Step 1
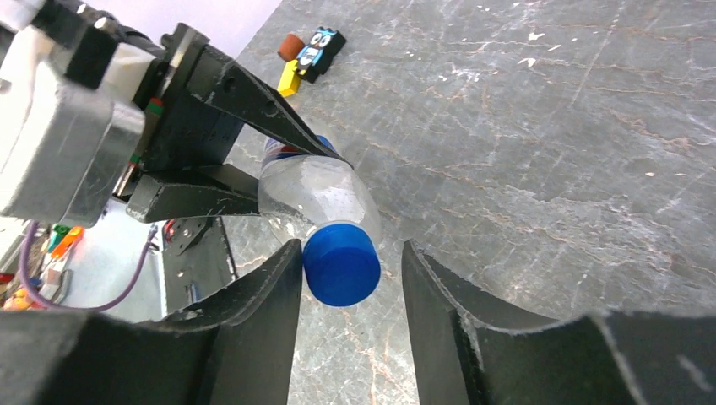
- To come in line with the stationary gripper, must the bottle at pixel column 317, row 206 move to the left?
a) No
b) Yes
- a)
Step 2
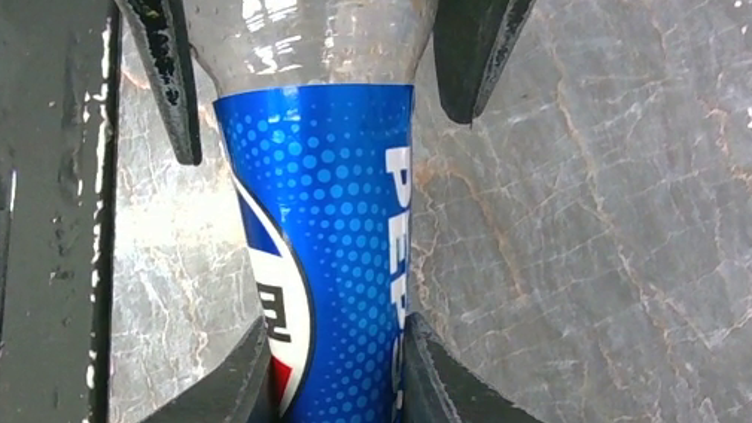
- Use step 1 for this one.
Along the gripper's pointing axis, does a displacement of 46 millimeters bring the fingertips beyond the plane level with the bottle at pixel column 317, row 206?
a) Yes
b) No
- a)
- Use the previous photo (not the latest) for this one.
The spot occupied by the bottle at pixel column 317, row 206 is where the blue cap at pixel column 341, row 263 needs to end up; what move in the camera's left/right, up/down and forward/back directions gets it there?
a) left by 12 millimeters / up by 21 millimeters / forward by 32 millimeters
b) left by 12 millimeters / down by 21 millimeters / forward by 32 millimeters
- a)
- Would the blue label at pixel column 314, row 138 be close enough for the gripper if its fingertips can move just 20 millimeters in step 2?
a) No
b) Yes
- a)
